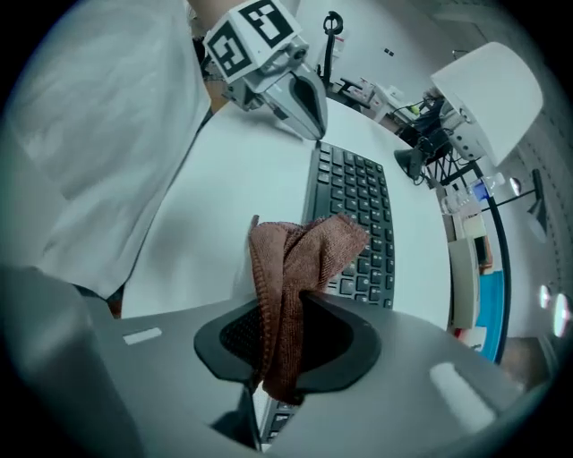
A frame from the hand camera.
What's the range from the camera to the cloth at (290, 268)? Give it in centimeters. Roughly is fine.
Approximately 11 cm
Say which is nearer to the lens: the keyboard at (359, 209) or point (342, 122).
The keyboard at (359, 209)
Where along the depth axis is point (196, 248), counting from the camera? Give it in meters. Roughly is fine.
Approximately 0.12 m
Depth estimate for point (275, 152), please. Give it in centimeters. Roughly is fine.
Approximately 18 cm
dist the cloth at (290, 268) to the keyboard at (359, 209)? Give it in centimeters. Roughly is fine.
Approximately 12 cm
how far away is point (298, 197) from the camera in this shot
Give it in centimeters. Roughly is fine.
Approximately 17 cm
